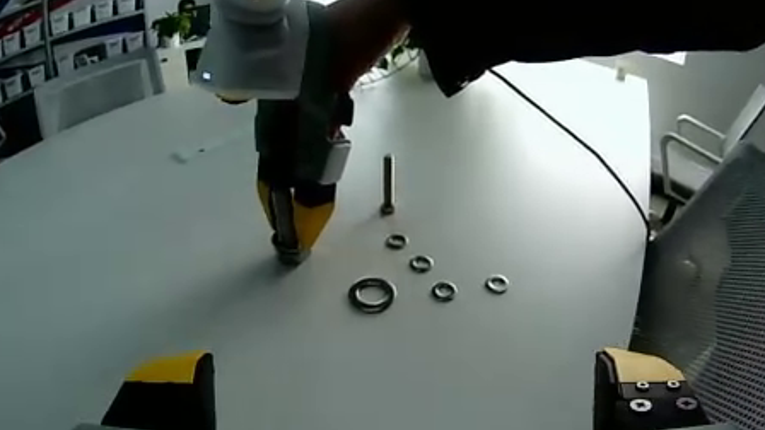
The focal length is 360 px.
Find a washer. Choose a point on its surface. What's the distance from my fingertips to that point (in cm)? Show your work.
Where the fingertips would meet: at (403, 368), depth ≈ 11.6 cm
Washer: at (371, 307), depth ≈ 26.2 cm
Ahead = object depth - fingertip depth = 26.2 - 11.6 = 14.6 cm
Right of the fingertips ≈ -2.0 cm
Down from the fingertips ≈ 2.3 cm
Distance = √(ahead² + right² + down²) = √(14.6² + (-2.0)² + 2.3²) = 14.9 cm
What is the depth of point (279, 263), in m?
0.30
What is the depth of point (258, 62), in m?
0.18
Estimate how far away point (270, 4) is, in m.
0.16
